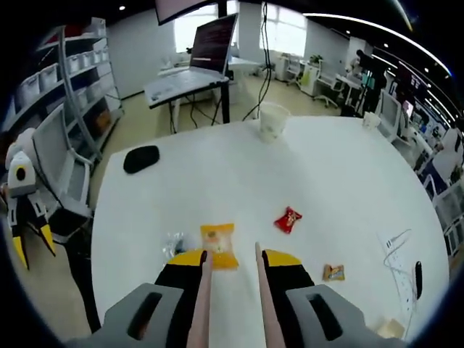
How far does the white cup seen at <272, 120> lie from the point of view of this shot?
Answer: Roughly 32.4 centimeters from the viewpoint.
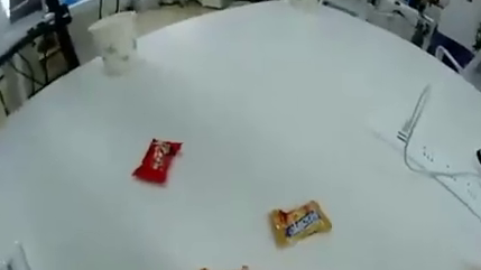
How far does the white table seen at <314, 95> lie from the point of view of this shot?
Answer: Roughly 26.9 centimeters from the viewpoint.
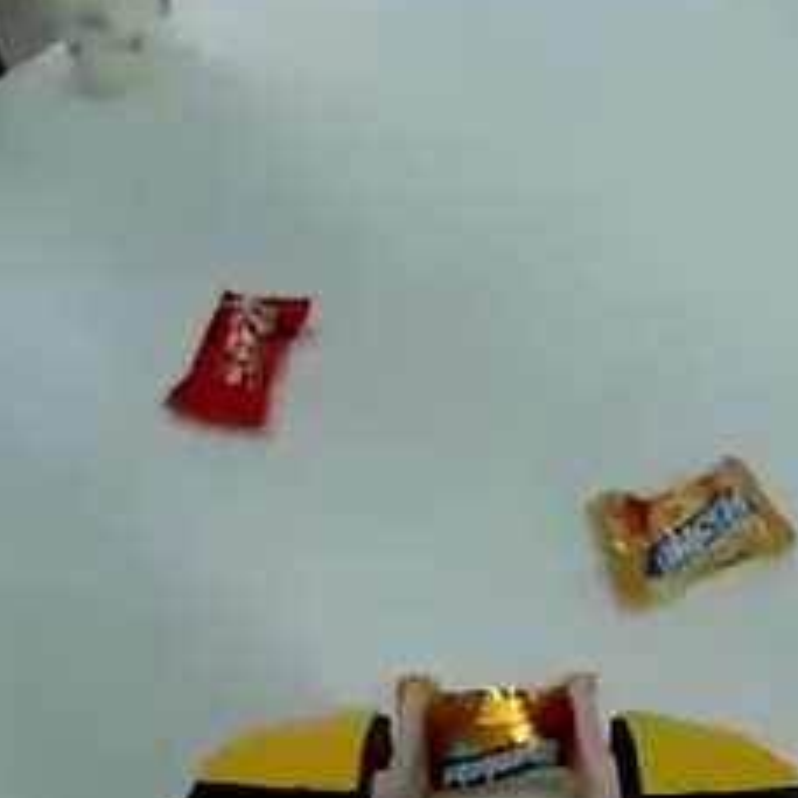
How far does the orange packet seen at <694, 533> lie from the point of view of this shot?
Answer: Roughly 15.9 centimeters from the viewpoint.
